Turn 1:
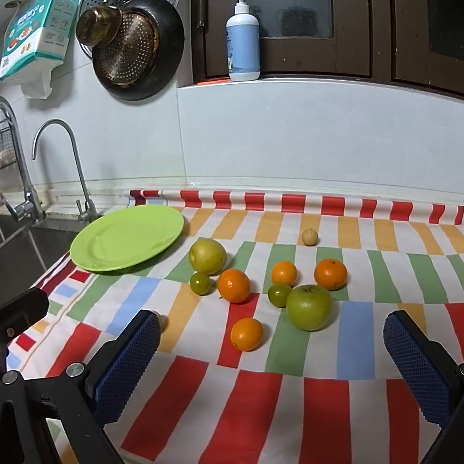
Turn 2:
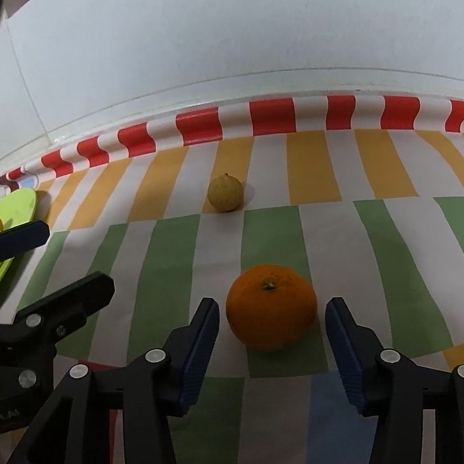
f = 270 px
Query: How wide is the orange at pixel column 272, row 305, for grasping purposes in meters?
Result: 0.041 metres
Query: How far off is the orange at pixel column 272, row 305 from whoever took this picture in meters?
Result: 0.110 metres
